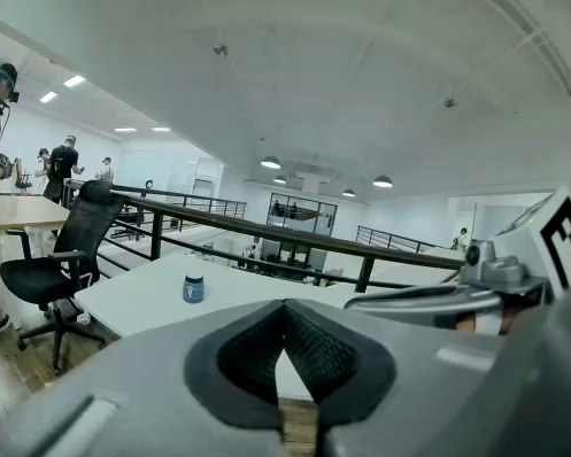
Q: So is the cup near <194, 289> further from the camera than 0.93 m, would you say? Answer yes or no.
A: No.
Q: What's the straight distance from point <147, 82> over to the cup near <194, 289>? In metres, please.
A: 2.90 m.
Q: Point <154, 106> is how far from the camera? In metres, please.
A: 1.88 m.
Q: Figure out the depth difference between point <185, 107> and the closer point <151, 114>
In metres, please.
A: 0.52 m.
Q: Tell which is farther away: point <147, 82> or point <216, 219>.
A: Point <147, 82>.
